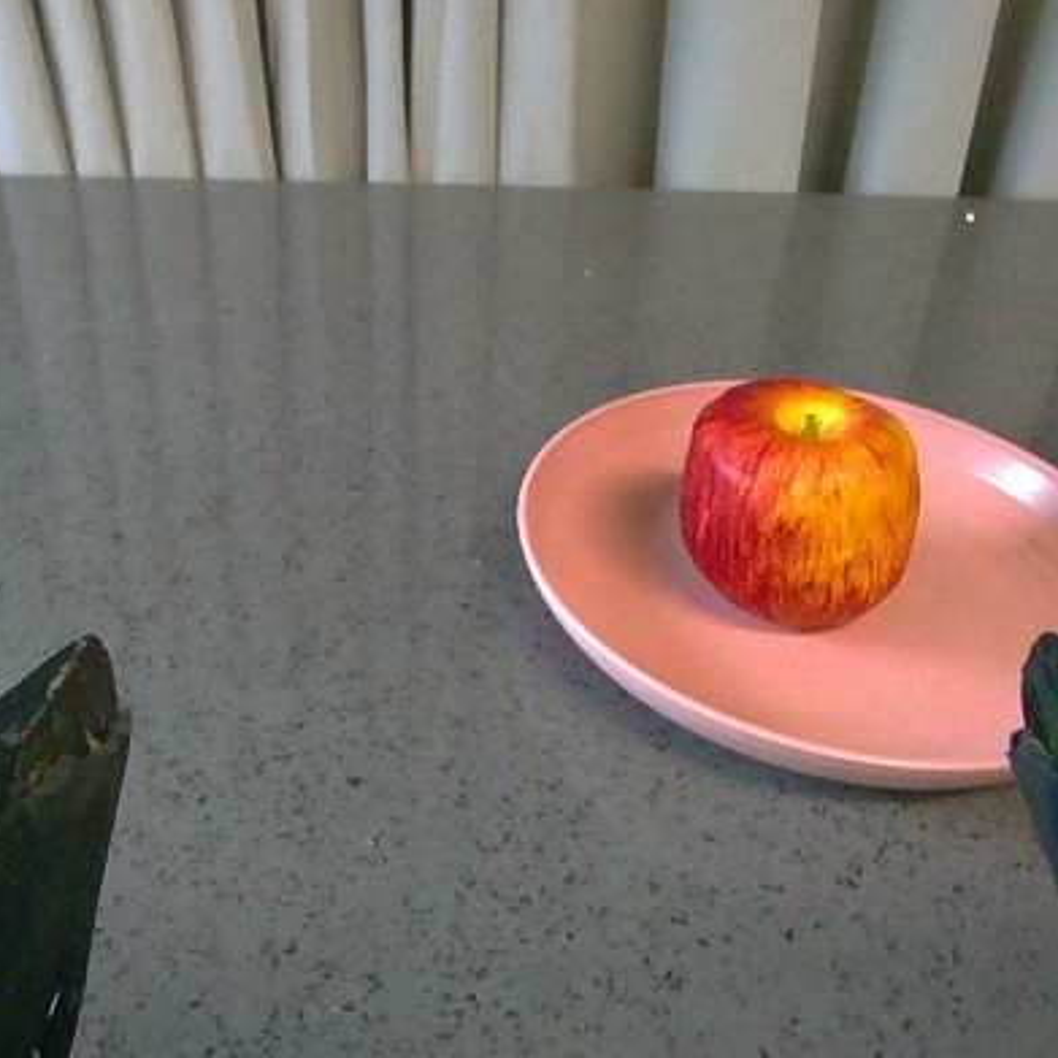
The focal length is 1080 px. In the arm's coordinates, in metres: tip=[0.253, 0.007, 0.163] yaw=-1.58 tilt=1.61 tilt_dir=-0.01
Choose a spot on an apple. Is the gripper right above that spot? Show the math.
Apple: at (799, 504)
Where the gripper would land: below the image
Offset right in the image ≈ 0.089 m
Offset up in the image ≈ 0.172 m
Image right, in the arm's axes = (cos(yaw), sin(yaw)) = (cos(-1.58), sin(-1.58)) = (-0.009, -1.000)
Image up, in the arm's axes = (-sin(yaw), cos(yaw)) = (1.000, -0.009)
Move = offset right × image right + offset up × image up = 0.089 × (-0.009, -1.000) + 0.172 × (1.000, -0.009) = (0.171, -0.091) m
New position = tip + move = (0.253, 0.007) + (0.171, -0.091) = (0.424, -0.084) m
Distance to move = √(0.171² + (-0.091)²) = 0.194 m
Lined up (within 0.02 m)? 0.194 ≥ 0.02, so no
